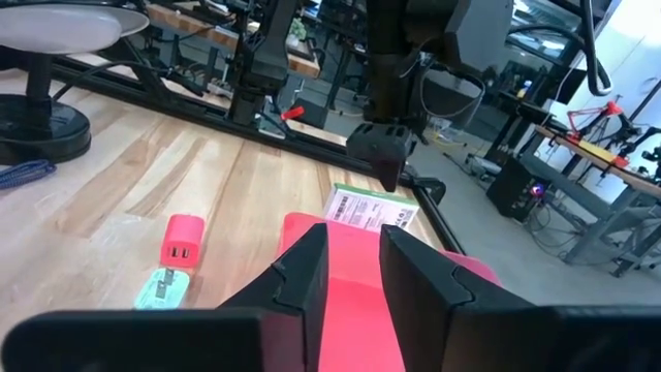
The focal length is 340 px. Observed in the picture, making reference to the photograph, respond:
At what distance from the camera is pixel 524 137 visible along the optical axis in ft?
12.24

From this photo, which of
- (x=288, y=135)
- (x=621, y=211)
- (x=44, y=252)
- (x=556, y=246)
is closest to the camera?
(x=44, y=252)

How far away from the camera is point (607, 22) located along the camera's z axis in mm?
4085

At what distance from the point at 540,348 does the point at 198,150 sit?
0.54m

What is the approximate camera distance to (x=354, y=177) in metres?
0.65

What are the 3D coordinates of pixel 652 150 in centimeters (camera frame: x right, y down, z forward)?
(272.4, -27.7, 279.3)

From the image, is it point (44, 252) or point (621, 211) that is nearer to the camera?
point (44, 252)

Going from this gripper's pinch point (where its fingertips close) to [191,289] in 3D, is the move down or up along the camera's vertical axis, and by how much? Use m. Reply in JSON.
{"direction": "down", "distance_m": 0.078}

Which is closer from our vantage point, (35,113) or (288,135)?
(35,113)

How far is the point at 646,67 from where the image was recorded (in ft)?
12.06

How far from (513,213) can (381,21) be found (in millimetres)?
3340

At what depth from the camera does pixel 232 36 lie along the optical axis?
1496 millimetres

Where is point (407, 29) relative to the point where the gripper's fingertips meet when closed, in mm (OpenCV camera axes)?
(57, -149, 175)

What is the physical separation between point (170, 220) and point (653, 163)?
147.62 inches

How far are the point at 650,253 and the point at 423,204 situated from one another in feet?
11.91

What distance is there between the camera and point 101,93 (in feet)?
1.84

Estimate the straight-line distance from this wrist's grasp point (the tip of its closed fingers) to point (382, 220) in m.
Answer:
0.32

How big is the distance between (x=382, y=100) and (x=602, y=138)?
381.7 cm

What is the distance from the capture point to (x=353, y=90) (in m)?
4.50

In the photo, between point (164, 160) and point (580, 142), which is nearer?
point (164, 160)

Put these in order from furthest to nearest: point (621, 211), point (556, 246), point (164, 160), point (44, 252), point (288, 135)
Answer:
point (556, 246) > point (621, 211) > point (288, 135) > point (164, 160) > point (44, 252)

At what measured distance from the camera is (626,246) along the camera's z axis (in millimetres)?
2916

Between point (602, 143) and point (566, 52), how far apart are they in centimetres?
189.7

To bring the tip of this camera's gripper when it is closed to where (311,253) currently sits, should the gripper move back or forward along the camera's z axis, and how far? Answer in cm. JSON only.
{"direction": "back", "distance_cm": 2.7}

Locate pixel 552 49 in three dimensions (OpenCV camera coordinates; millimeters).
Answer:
(3015, -1809, 4473)

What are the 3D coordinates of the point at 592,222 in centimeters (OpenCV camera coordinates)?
(236.5, 35.1, 297.2)

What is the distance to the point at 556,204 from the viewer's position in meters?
3.20
